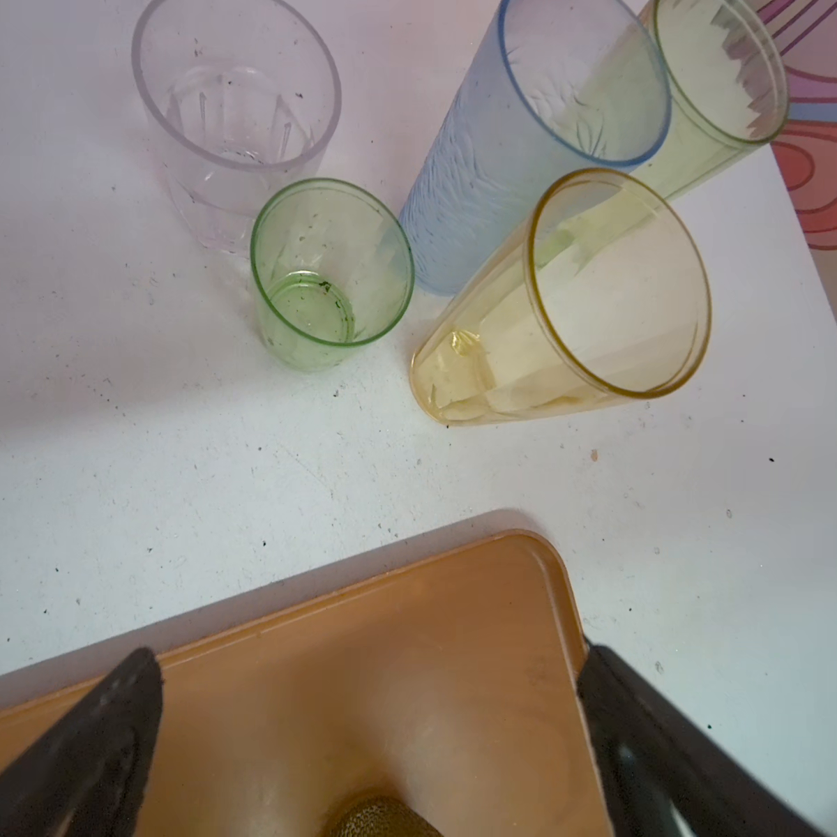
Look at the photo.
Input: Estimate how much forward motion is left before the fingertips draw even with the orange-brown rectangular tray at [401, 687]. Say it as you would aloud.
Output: four inches
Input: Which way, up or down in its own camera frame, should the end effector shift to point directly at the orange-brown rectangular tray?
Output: down
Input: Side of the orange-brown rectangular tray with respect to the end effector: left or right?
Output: right
